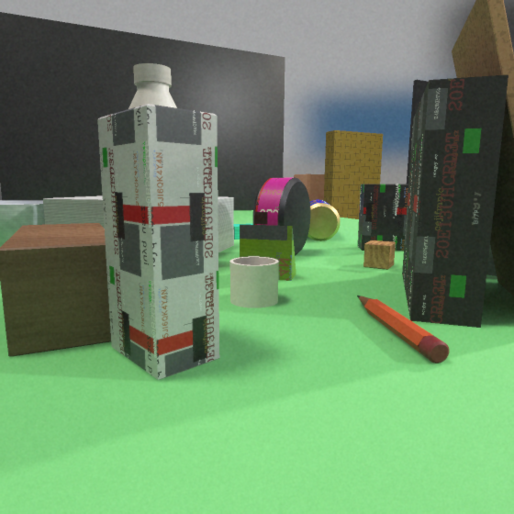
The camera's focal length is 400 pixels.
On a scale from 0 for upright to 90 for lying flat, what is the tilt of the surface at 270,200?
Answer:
around 28°
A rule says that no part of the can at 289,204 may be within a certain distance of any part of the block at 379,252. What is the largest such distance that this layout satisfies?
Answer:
around 7.7 cm
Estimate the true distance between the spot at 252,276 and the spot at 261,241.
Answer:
around 8.2 cm
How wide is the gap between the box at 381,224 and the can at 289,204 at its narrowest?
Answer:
around 6.5 cm
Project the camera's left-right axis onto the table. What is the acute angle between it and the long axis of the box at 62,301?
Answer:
around 65°
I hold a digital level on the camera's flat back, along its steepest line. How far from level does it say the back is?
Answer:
around 80°
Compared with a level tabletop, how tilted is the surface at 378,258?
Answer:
around 90°
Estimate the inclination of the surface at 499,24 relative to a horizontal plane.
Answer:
around 90°
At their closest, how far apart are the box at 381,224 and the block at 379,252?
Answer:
around 8.1 cm
